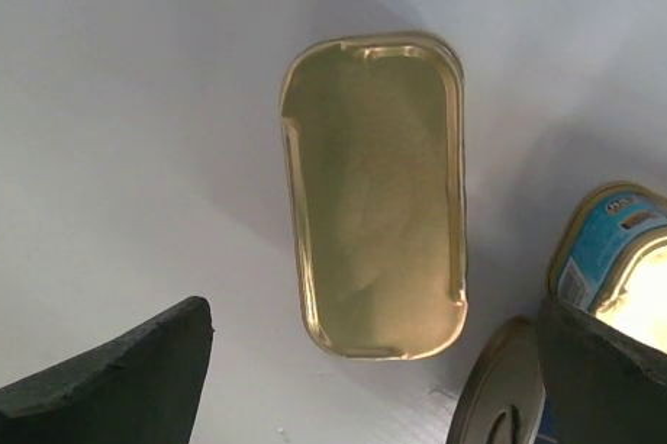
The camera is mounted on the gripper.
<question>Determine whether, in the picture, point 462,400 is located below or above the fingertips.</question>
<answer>In the picture, point 462,400 is below the fingertips.</answer>
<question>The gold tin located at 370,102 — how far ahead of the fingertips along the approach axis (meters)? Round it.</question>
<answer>I'd say 0.04 meters.</answer>
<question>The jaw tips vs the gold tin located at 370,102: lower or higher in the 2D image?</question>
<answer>The jaw tips are lower in the 2D image.</answer>
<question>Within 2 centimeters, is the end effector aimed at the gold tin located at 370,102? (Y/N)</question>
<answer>N</answer>
